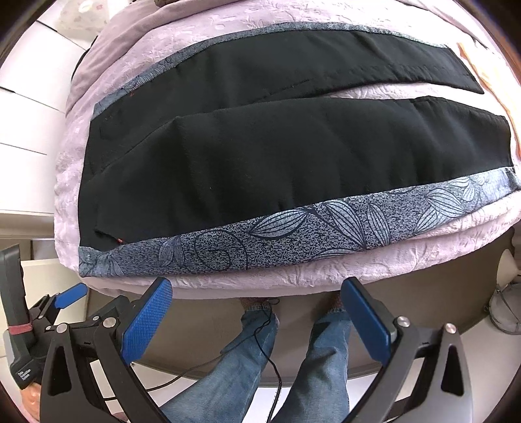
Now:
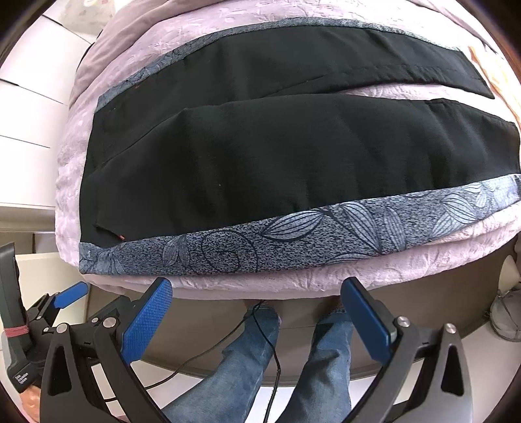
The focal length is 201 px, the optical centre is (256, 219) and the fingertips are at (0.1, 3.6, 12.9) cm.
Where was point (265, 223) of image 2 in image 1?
[253, 222]
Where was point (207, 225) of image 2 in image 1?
[201, 226]
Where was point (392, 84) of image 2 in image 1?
[377, 85]
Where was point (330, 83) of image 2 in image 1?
[315, 87]
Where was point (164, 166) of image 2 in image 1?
[159, 171]
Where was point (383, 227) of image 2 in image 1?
[367, 223]
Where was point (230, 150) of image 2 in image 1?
[221, 155]
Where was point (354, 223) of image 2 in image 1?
[337, 220]
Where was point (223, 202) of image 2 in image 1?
[215, 204]
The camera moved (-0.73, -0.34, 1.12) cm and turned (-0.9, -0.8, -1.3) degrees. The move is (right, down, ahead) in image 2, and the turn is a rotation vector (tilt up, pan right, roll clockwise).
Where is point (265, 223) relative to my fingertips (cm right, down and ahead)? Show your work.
In image 1: (253, 222)
Lens distortion: small
Corrected for the turn = (253, 222) rotated by (0.9, 0.8, 1.3) degrees = (256, 219)
Shift in x = 256 − 265 = -9 px, too small to triangulate
Estimated depth ≈ 16.2 cm
Right of the camera = (x − centre x) × depth ÷ focal length = (265 − 256) × 16.2 ÷ 201 = 0.7 cm
Down from the camera = (y − centre y) × depth ÷ focal length = (223 − 219) × 16.2 ÷ 201 = 0.3 cm
From the fingertips = (right, down, depth) − fingertips = (0.7, 0.3, 16.2) − (0.1, 3.6, 12.9) = (0.6, -3.3, 3.3) cm
Would the fingertips close on that exact spot? no
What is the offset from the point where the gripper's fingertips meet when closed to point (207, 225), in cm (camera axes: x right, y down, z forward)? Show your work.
In image 1: (201, 226)
Lens distortion: small
Corrected for the turn = (201, 226) rotated by (0.9, 0.8, 1.3) degrees = (204, 222)
Shift in x = 204 − 207 = -3 px, too small to triangulate
Estimated depth ≈ 18.8 cm
Right of the camera = (x − centre x) × depth ÷ focal length = (207 − 256) × 18.8 ÷ 201 = -4.6 cm
Down from the camera = (y − centre y) × depth ÷ focal length = (225 − 219) × 18.8 ÷ 201 = 0.6 cm
From the fingertips = (right, down, depth) − fingertips = (-4.6, 0.6, 18.8) − (0.1, 3.6, 12.9) = (-4.7, -3.0, 5.9) cm
Would the fingertips close on that exact spot? no
